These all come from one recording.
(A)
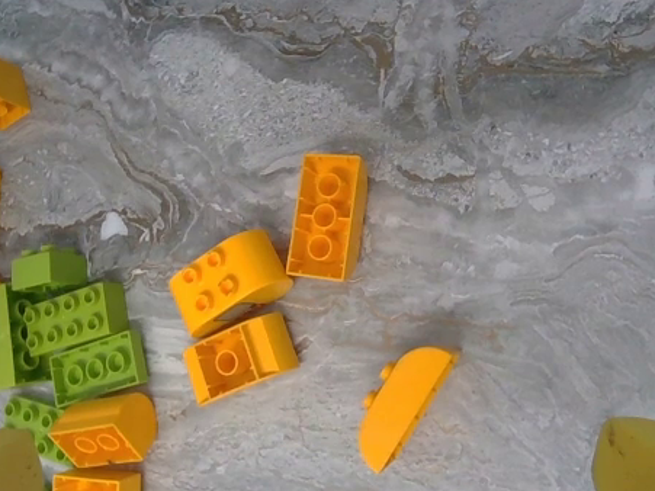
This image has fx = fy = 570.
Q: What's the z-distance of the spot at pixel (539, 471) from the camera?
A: The camera depth at the spot at pixel (539, 471) is 26.0 centimeters.
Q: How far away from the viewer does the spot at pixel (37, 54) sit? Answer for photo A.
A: Seen from the camera, the spot at pixel (37, 54) lies at a depth of 40.8 centimeters.
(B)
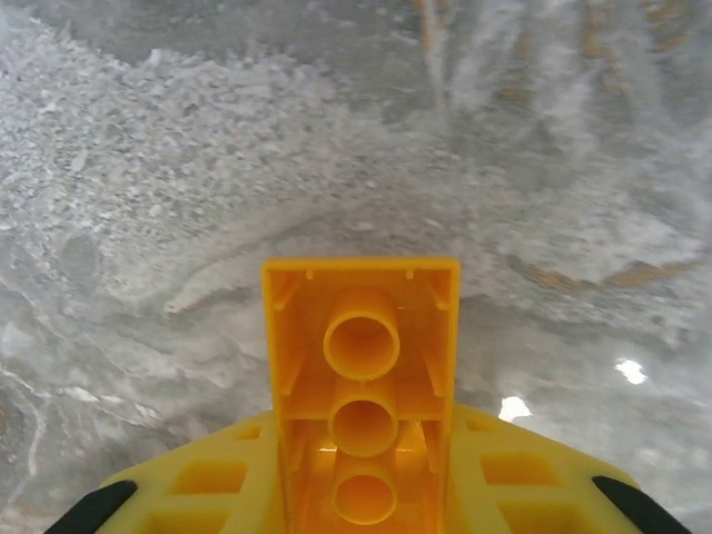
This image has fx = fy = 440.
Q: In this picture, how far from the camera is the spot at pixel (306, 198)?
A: Along the camera's viewing axis, the spot at pixel (306, 198) is 9.7 centimeters out.
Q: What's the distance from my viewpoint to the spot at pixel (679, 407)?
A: The distance between the camera and the spot at pixel (679, 407) comes out to 9.9 centimeters.
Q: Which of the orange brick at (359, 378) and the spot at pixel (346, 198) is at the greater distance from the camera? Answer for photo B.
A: Out of the orange brick at (359, 378) and the spot at pixel (346, 198), the one further from the camera is the spot at pixel (346, 198).
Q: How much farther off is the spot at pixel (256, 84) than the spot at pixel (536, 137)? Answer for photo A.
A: Compared with the spot at pixel (536, 137), the spot at pixel (256, 84) is farther from the lens by 5.9 centimeters.
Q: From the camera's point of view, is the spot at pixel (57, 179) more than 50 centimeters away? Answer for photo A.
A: No
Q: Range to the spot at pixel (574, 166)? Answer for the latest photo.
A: Along the camera's viewing axis, the spot at pixel (574, 166) is 9.1 centimeters out.
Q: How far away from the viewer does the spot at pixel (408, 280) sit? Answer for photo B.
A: The estimated depth of the spot at pixel (408, 280) from the camera is 8.3 centimeters.
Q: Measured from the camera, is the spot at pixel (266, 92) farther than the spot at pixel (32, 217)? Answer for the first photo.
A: No
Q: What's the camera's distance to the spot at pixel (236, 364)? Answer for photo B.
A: The distance from the camera to the spot at pixel (236, 364) is 10.6 centimeters.
